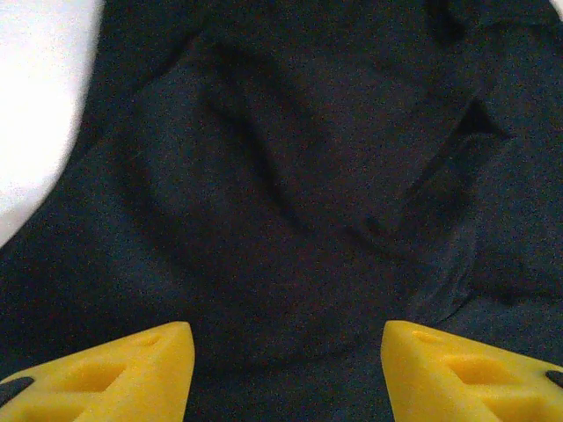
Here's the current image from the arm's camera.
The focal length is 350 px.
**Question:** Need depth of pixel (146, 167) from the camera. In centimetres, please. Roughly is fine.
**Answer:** 12 cm

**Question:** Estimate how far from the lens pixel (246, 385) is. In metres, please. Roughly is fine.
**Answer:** 0.14 m

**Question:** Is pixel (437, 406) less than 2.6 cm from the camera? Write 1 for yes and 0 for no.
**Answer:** 0

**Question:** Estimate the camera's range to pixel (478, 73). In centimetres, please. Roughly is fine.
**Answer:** 23 cm

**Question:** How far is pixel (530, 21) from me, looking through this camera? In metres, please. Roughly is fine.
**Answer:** 0.25 m

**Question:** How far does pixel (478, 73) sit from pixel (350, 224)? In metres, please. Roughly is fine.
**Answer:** 0.15 m

